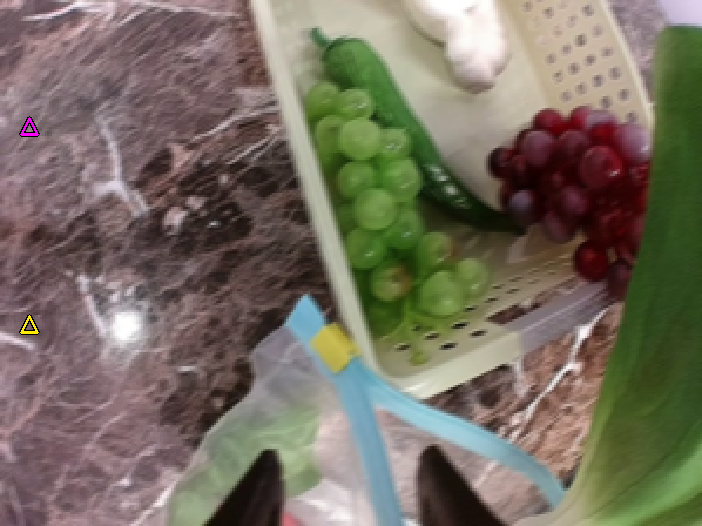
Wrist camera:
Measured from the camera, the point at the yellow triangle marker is 17 cm away.
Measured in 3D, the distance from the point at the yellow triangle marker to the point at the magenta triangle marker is 12 cm.
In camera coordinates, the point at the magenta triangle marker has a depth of 17 cm.
